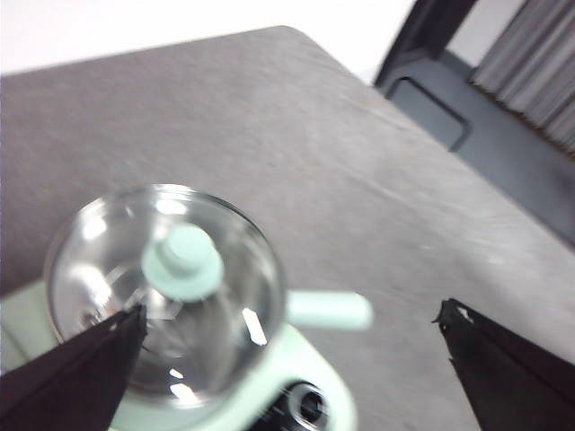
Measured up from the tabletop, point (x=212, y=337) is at 13.3 centimetres.
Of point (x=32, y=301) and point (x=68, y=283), point (x=32, y=301) is lower.
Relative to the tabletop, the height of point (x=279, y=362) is 5.7 centimetres.
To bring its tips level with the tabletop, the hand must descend 29.2 centimetres.
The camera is 39.9 centimetres above the tabletop.
